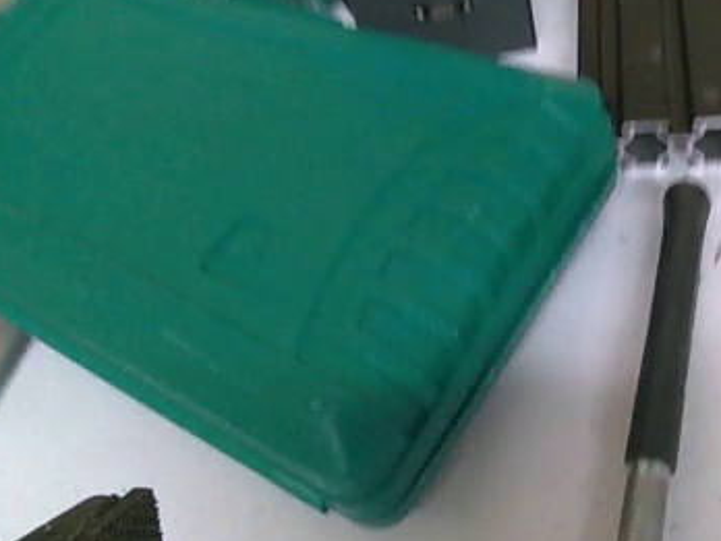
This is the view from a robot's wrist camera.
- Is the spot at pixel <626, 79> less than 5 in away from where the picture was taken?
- No
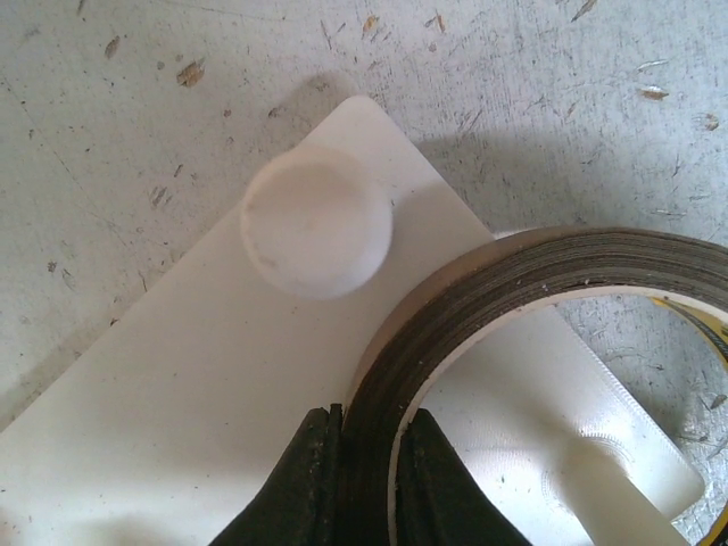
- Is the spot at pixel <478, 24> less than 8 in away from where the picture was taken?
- Yes
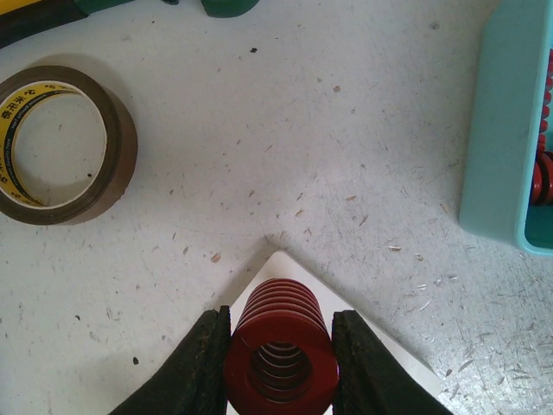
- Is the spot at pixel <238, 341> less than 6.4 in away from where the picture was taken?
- Yes
